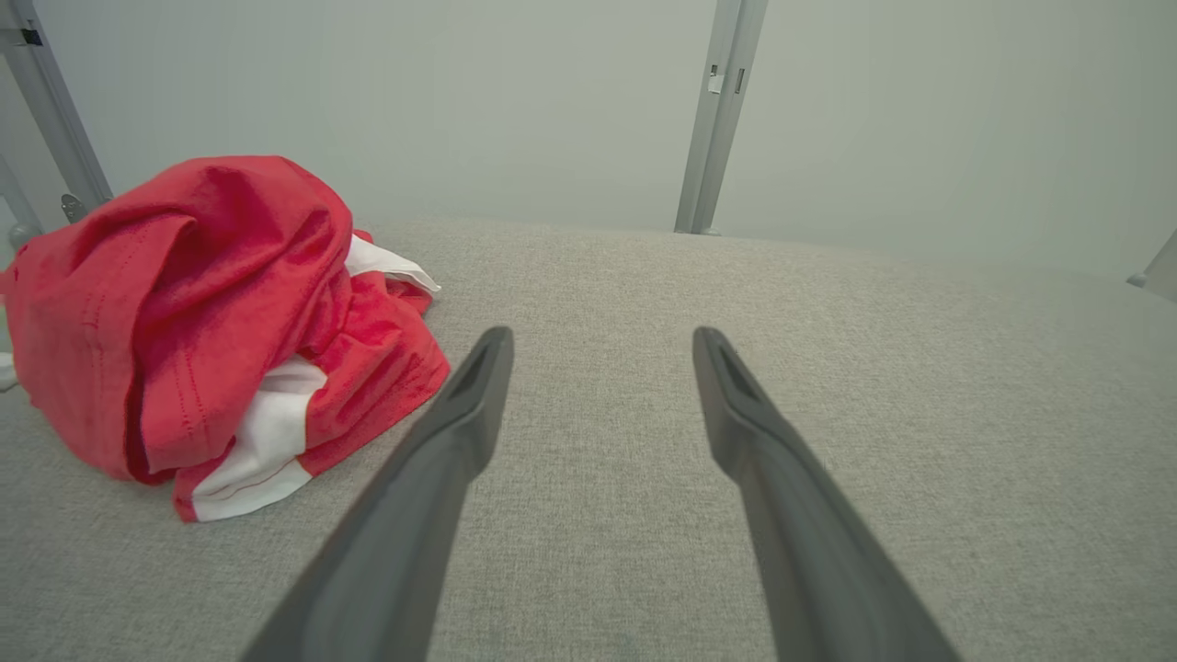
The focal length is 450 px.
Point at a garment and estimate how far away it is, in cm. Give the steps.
Position in the image: (201, 312)
Endpoints: (125, 193), (314, 477)
Apparent span = sqrt((314 - 125)^2 + (477 - 193)^2) = 341 px
Actual span ≈ 13.6 cm
Distance = focal length * actual span / apparent span = 450 * 13.6 / 341 = 17.9 cm
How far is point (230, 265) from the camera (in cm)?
18.7
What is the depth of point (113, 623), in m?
0.152
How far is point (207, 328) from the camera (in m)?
0.178
